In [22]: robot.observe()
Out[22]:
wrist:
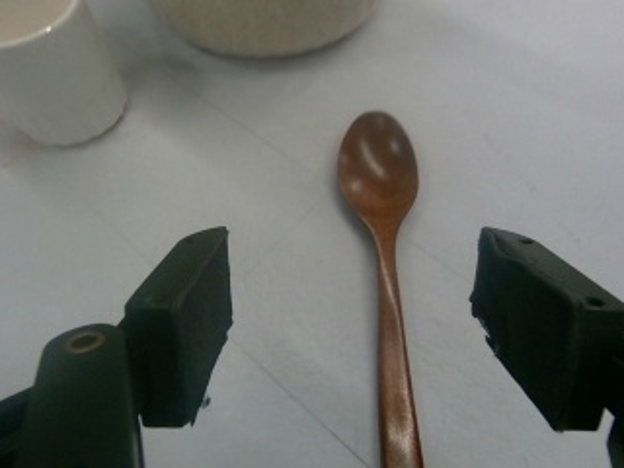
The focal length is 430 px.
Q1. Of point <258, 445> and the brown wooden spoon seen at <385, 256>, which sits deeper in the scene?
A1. the brown wooden spoon seen at <385, 256>

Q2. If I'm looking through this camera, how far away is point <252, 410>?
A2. about 17.5 cm

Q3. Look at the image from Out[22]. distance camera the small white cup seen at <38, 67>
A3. about 19.4 cm

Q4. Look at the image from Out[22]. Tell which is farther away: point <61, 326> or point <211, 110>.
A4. point <211, 110>

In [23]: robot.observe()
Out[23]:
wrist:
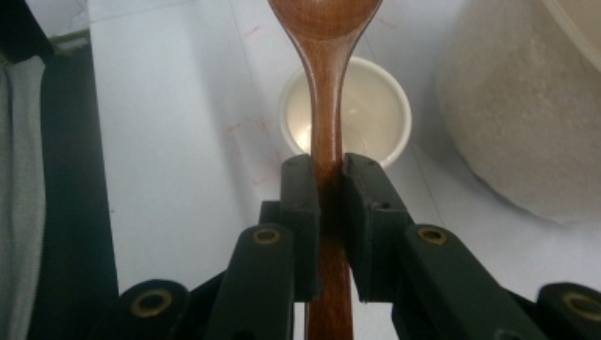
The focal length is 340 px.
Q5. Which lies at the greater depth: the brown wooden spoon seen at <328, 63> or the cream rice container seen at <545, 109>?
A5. the cream rice container

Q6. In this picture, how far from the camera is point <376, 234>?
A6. about 7.1 cm

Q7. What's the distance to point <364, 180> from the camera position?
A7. about 8.1 cm

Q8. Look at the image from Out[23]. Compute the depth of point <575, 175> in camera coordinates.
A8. about 14.4 cm

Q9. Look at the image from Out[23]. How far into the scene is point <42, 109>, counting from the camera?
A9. about 28.5 cm

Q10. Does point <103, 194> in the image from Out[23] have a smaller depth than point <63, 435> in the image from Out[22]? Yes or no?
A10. no

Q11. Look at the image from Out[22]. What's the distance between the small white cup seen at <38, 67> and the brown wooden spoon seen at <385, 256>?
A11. about 18.3 cm

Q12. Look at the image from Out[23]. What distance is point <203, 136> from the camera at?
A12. about 22.7 cm

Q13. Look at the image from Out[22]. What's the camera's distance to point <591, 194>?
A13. about 22.7 cm

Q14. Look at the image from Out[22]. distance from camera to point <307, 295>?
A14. about 19.9 cm

